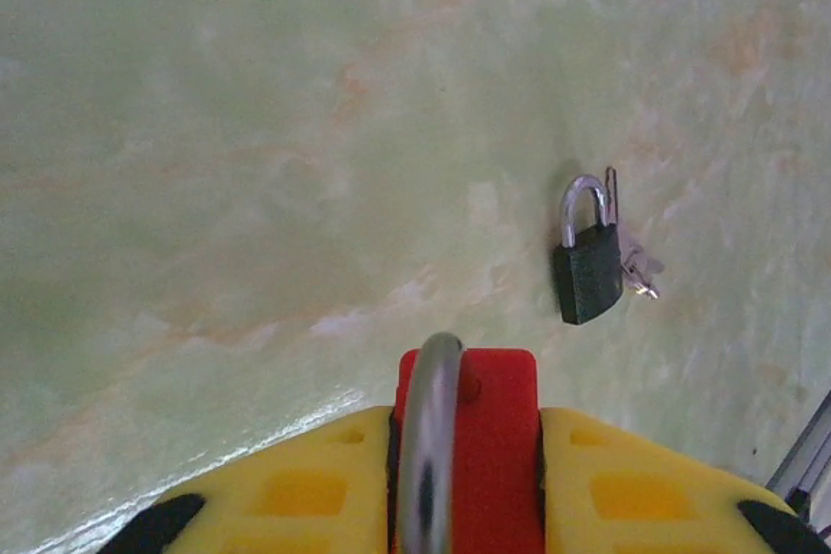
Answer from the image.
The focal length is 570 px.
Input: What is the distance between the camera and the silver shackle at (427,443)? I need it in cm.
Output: About 6.4 cm.
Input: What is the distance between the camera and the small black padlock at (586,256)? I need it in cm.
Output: About 19.9 cm.
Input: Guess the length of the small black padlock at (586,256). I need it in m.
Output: About 0.051 m.
